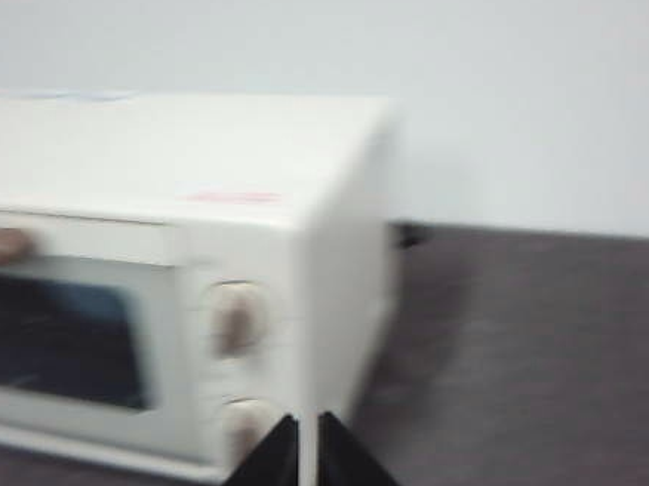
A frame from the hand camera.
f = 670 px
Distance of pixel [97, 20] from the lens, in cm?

~75.7cm.

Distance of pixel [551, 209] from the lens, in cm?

~72.4cm.

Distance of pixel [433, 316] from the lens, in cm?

~60.3cm.

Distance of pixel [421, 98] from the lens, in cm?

~70.8cm.

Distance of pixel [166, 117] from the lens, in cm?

~46.7cm.

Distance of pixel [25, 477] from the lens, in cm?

~44.6cm.

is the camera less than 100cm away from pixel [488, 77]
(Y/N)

Y.

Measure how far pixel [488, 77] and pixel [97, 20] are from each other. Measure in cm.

~43.3cm.

